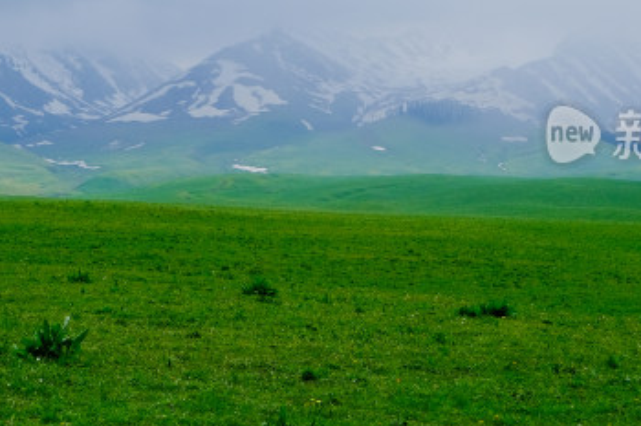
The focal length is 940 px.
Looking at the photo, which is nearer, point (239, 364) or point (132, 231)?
point (239, 364)

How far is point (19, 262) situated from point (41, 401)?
82.5ft

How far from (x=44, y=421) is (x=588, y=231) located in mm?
71844

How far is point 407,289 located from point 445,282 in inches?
156

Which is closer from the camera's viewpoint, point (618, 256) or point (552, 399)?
point (552, 399)

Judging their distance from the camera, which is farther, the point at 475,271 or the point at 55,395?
the point at 475,271

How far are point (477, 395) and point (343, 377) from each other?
2818mm

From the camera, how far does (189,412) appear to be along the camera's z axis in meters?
17.2

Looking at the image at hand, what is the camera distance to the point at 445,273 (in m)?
45.1

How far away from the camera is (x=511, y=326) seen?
1144 inches

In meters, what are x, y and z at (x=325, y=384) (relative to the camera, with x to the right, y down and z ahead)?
(0.05, 3.58, 20.15)

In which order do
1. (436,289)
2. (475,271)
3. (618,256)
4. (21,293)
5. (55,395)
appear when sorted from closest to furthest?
(55,395), (21,293), (436,289), (475,271), (618,256)

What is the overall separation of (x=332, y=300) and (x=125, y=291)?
285 inches

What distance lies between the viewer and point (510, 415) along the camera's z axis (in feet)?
61.5

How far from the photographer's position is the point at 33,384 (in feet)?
59.6

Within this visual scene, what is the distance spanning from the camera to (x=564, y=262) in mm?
52638

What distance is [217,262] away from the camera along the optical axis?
44828mm

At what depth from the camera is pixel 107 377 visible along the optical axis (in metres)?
19.4

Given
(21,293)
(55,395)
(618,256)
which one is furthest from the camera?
(618,256)

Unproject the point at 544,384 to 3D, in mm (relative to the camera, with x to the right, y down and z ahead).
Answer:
(4814, 3711, 21498)

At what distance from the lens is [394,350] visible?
24.1 metres

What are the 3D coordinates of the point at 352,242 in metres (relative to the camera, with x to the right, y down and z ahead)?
(1.88, 1.78, 59.19)

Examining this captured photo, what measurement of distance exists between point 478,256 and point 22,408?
39.2m
